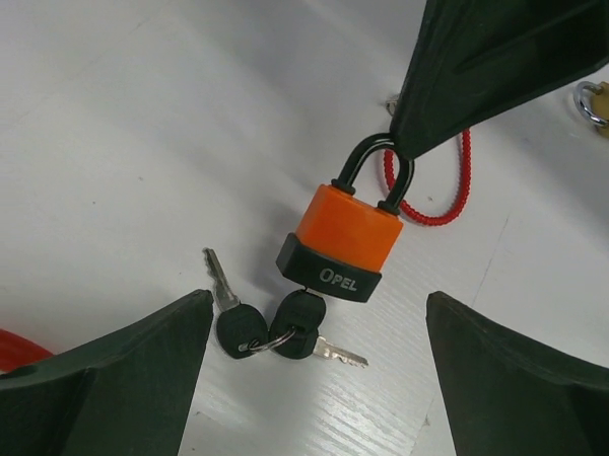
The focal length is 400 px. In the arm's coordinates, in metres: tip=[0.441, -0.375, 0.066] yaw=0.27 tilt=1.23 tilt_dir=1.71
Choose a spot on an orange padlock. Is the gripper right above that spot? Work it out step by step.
Orange padlock: pixel (335, 255)
Where the gripper would land: (294, 311)
Gap right in the image ≈ 0.010 m
Gap up in the image ≈ 0.020 m
Image right, in the arm's axes = (cos(yaw), sin(yaw)) = (cos(0.27), sin(0.27)) = (0.964, 0.267)
Image up, in the arm's axes = (-sin(yaw), cos(yaw)) = (-0.267, 0.964)
Move = gap right × image right + gap up × image up = 0.010 × (0.964, 0.267) + 0.020 × (-0.267, 0.964) = (0.004, 0.022) m
Goal = tip + move = (0.441, -0.375) + (0.004, 0.022) = (0.445, -0.353) m
Length of the move = √(0.004² + 0.022²) = 0.022 m
Lined up (within 0.02 m)? 0.022 ≥ 0.02, so no
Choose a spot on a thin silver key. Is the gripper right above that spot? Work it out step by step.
Thin silver key: pixel (323, 350)
Where the gripper would land: (294, 311)
Gap right in the image ≈ 0.021 m
Gap up in the image ≈ -0.014 m
Image right, in the arm's axes = (cos(yaw), sin(yaw)) = (cos(0.27), sin(0.27)) = (0.964, 0.267)
Image up, in the arm's axes = (-sin(yaw), cos(yaw)) = (-0.267, 0.964)
Move = gap right × image right + gap up × image up = 0.021 × (0.964, 0.267) + (-0.014) × (-0.267, 0.964) = (0.024, -0.008) m
Goal = tip + move = (0.441, -0.375) + (0.024, -0.008) = (0.465, -0.383) m
Length of the move = √(0.024² + (-0.008)²) = 0.025 m
Lined up (within 0.02 m)? 0.025 ≥ 0.02, so no
